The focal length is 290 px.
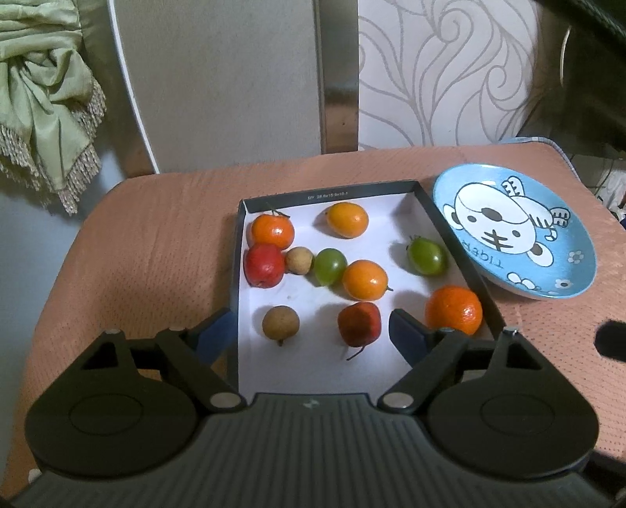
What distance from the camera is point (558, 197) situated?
0.258 m

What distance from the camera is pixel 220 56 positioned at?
316 mm

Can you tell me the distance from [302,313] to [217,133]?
31.3 cm

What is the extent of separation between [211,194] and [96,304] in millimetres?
186

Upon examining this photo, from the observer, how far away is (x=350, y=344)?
0.596ft

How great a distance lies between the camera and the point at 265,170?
367mm

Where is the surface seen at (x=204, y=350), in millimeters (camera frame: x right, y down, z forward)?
(-43, 41, 105)

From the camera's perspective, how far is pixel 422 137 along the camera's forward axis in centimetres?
50.2

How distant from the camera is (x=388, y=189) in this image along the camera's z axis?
0.872ft

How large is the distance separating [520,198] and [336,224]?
239 mm

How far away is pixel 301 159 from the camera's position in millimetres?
382

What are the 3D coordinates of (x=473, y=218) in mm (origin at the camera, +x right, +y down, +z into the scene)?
(169, -29, 276)

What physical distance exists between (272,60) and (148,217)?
25.8 cm

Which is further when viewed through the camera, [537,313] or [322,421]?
[537,313]

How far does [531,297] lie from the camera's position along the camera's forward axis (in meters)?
0.184

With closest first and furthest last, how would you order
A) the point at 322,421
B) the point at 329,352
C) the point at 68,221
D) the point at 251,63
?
1. the point at 322,421
2. the point at 329,352
3. the point at 251,63
4. the point at 68,221

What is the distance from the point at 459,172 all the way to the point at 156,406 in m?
0.333

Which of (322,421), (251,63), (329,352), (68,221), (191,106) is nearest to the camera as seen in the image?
(322,421)

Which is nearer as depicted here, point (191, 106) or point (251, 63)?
point (251, 63)

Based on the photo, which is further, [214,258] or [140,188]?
[140,188]

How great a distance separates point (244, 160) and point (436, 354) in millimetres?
419

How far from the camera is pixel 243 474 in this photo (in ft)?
0.129

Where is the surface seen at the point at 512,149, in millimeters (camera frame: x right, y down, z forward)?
(353, -171, 410)
